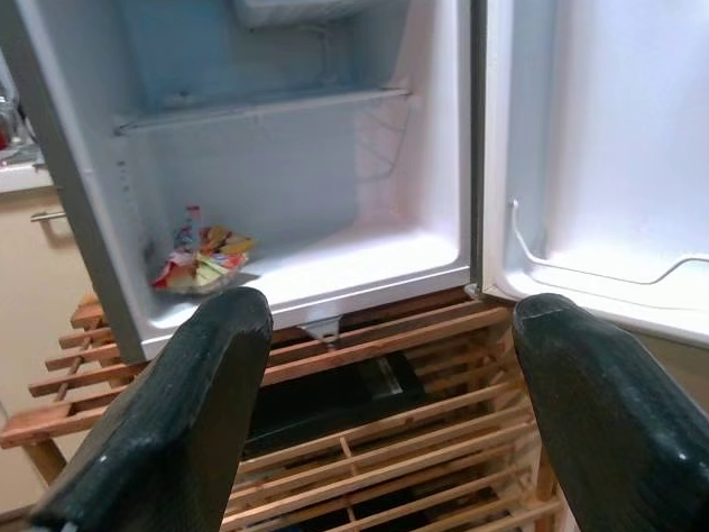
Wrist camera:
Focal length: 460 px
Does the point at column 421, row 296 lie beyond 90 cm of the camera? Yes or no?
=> No
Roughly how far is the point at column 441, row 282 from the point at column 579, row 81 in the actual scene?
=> Around 25.2 cm
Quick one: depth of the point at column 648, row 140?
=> Around 34.1 cm
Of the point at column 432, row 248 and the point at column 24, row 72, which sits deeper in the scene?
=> The point at column 432, row 248
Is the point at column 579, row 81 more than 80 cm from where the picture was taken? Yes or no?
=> No
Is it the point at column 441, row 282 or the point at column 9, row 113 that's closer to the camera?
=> The point at column 441, row 282
